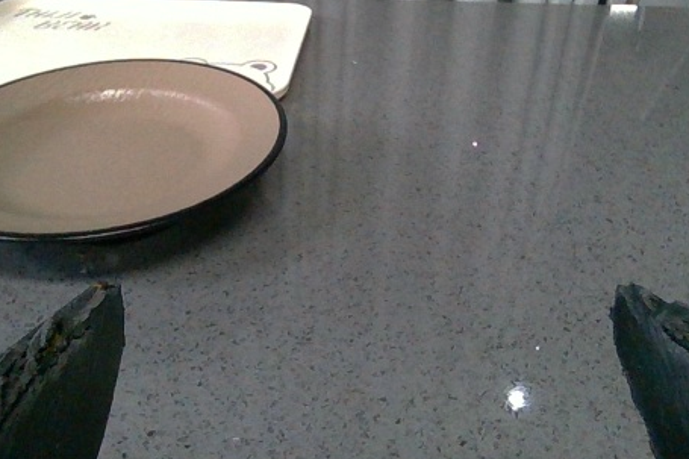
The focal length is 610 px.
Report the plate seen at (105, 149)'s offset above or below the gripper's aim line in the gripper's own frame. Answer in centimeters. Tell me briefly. Move 12.5 centimeters down.
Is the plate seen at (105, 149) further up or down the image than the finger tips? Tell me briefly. In the image, the plate seen at (105, 149) appears further up.
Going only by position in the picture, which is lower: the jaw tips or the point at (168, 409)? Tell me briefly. The point at (168, 409) is lower in the picture.
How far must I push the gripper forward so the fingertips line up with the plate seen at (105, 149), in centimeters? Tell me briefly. Around 28.2 centimeters forward.
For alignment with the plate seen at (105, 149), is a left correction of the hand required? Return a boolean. True
